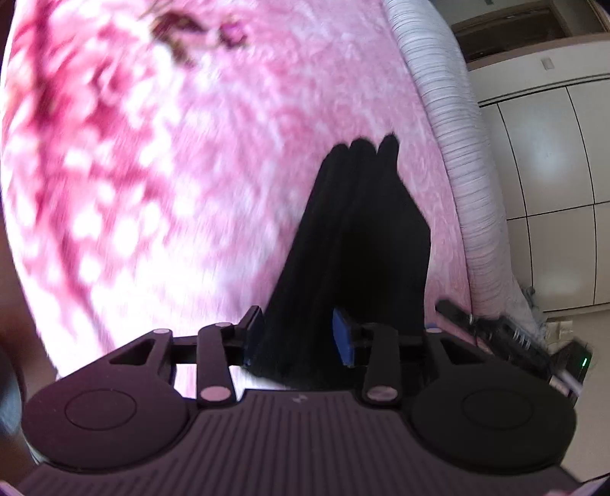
what is distance of the point at x=189, y=350 to the camera
Measure in centimetres.
=> 9.1
what is distance of the point at x=504, y=123 to the camera
Measure in centimetres.
=> 155.6
what is distance of the point at x=174, y=169 to the camera
Measure in centimetres.
=> 16.7
what is distance of the point at x=100, y=214 to the camera
Measure in centimetres.
=> 13.1
what is distance of the point at x=527, y=122 to the camera
Measure in centimetres.
=> 143.4
